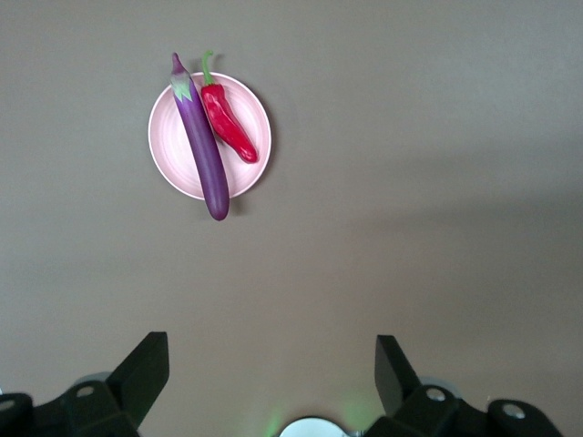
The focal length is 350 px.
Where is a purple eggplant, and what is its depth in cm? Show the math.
Pixel: (199, 131)
Edge pixels: (175, 52), (224, 217)
Size in the image = √((224 - 175)² + (217 - 52)²) = 172 px
True size ≈ 25.0 cm
Depth = focal length · true size / size in the image = 350 · 25.0 / 172 = 50.9 cm
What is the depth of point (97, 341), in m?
0.69
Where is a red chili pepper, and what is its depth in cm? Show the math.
Pixel: (223, 120)
Edge pixels: (202, 66), (243, 159)
Size in the image = √((243 - 202)² + (159 - 66)²) = 102 px
True size ≈ 14.9 cm
Depth = focal length · true size / size in the image = 350 · 14.9 / 102 = 51.1 cm
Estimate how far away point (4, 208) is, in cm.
63.4
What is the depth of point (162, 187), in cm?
60.5
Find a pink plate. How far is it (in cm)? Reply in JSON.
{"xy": [167, 134], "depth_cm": 57.2}
